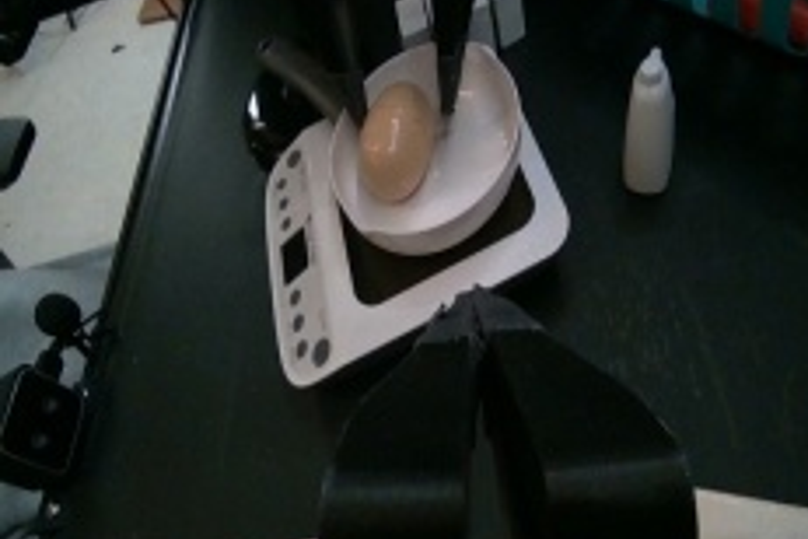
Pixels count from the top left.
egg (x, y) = (400, 138)
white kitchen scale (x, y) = (390, 320)
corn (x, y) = Not in frame
